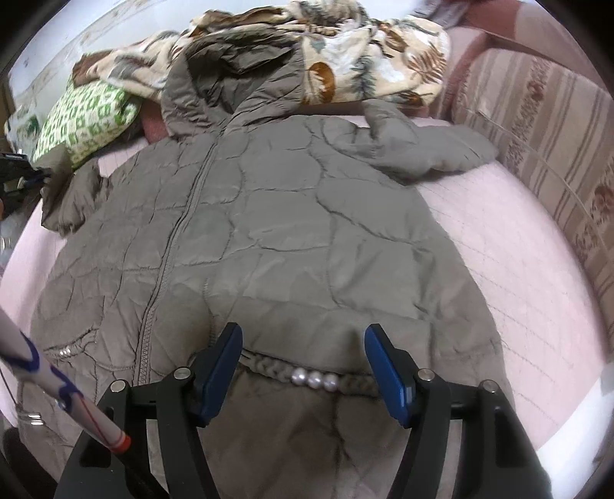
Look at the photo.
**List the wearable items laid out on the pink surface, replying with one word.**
Jacket

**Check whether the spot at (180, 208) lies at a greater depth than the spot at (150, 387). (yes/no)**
yes

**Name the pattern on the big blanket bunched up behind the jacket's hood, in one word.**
Leaves

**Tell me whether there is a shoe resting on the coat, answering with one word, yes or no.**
No

